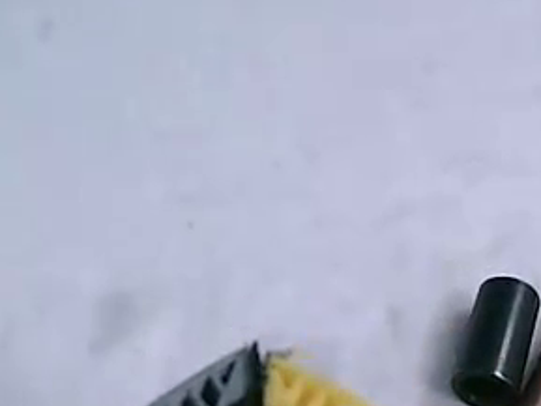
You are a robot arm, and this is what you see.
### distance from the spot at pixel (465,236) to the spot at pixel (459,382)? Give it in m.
0.058 metres.

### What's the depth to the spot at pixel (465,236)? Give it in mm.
260 millimetres.

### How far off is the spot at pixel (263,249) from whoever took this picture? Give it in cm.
24.9 centimetres.

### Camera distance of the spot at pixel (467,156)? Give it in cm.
28.3 centimetres.

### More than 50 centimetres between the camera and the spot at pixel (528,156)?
No.

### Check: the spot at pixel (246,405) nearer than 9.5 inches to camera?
Yes.

